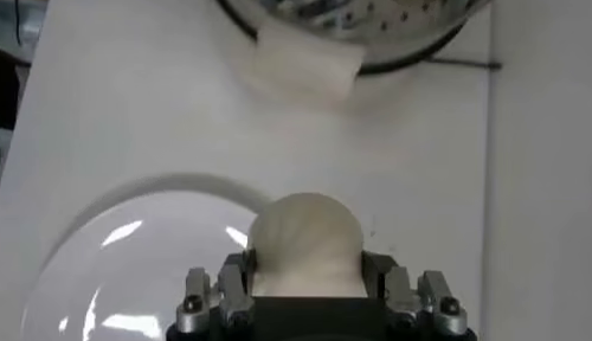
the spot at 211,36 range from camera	19.9 in
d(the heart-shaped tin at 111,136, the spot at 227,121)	No heart-shaped tin visible
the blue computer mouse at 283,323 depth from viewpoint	Not in frame
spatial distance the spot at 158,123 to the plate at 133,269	6.8 in
